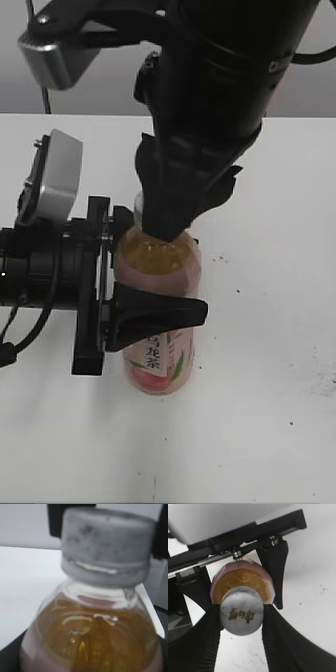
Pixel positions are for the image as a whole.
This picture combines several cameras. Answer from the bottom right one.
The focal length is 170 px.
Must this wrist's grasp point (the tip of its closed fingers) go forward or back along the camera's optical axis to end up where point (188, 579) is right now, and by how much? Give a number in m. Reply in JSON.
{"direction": "forward", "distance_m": 0.038}

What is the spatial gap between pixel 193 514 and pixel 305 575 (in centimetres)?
28.3

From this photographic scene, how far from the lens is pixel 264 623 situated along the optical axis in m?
0.11

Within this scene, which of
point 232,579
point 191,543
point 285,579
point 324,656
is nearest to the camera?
point 324,656

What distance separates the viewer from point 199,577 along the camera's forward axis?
0.531 ft

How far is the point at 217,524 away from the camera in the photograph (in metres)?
0.08

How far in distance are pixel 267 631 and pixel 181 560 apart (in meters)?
0.10

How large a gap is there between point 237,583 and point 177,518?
78mm

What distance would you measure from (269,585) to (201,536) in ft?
0.29

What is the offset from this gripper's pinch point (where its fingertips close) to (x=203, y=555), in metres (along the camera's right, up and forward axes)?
(-0.035, 0.049, 0.025)

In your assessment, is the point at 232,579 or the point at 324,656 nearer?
the point at 324,656

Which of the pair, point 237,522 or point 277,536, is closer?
point 237,522

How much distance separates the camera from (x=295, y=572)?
0.33m

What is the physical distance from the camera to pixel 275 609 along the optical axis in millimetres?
107

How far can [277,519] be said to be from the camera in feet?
0.53

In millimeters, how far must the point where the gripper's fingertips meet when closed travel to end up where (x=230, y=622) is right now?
13

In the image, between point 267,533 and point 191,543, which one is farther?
point 267,533

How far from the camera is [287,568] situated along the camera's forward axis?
32.6 cm

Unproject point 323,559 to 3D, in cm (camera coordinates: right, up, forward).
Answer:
(13.2, 5.2, 32.5)

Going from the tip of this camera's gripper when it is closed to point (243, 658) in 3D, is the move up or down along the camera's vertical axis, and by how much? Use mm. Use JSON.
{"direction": "down", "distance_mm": 121}

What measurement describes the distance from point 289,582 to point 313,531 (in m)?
0.10

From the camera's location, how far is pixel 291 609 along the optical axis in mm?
341

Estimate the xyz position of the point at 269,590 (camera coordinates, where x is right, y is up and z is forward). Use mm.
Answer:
(17, -2, 161)

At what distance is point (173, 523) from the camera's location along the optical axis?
78 millimetres

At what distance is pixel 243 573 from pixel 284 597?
0.20 m

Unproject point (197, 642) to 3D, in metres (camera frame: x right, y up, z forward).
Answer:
(-0.024, -0.023, 0.075)

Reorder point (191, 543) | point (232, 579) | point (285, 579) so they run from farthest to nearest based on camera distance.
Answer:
point (285, 579)
point (232, 579)
point (191, 543)
